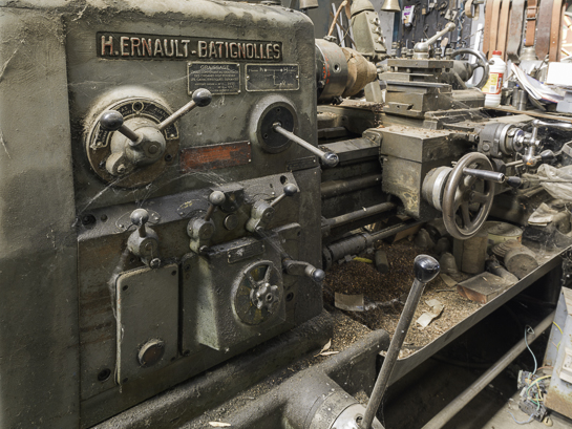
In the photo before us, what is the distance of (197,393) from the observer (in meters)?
1.14

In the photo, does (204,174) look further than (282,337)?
No

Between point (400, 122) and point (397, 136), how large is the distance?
25 cm

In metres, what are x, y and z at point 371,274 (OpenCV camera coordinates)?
(0.37, 0.26, 2.05)

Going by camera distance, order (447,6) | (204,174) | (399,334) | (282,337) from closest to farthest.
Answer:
(399,334) → (204,174) → (282,337) → (447,6)

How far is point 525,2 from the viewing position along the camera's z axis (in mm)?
4602

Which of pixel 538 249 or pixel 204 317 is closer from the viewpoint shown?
pixel 204 317

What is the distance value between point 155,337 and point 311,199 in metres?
0.58

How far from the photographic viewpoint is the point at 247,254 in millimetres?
1123

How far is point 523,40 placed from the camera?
4.63 meters

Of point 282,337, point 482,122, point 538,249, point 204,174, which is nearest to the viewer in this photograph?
point 204,174

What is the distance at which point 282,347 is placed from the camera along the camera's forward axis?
1313mm

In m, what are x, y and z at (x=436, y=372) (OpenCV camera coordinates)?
(0.81, 0.86, 2.56)

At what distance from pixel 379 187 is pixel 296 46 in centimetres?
82

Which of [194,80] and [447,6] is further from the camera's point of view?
[447,6]

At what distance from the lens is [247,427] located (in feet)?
3.72

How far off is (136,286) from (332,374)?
62cm

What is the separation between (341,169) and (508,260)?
1.00m

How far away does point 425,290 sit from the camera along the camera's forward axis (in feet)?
6.56

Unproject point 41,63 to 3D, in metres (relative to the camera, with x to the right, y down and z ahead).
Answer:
(-0.43, -0.27, 0.83)

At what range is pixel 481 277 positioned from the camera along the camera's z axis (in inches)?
81.6

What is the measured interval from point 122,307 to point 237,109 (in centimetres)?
52

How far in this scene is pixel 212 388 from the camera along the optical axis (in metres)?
1.17
